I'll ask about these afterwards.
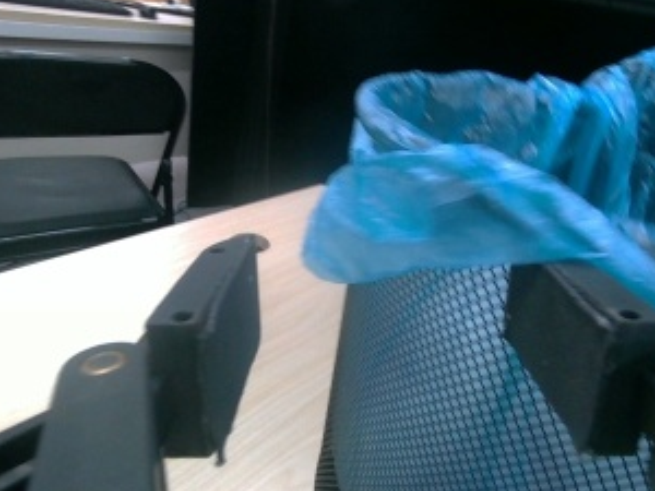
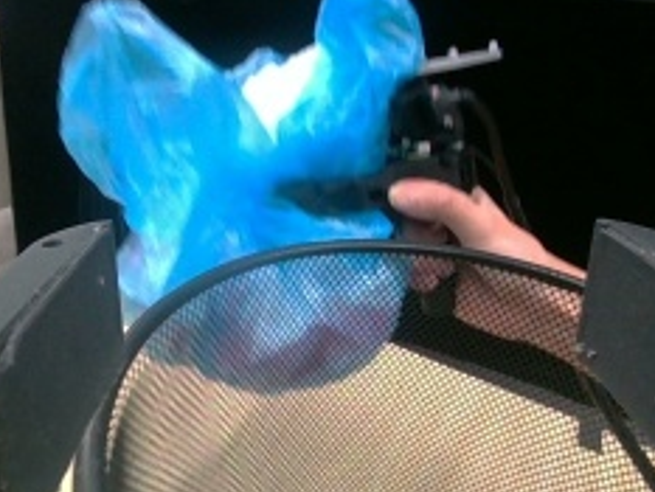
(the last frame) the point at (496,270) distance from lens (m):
0.32
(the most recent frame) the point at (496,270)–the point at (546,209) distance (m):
1.01
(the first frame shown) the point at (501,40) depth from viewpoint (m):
1.24
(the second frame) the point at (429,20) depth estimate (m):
1.25
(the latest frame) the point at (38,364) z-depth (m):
0.07
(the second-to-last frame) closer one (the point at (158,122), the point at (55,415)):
point at (55,415)
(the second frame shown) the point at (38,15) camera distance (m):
1.39
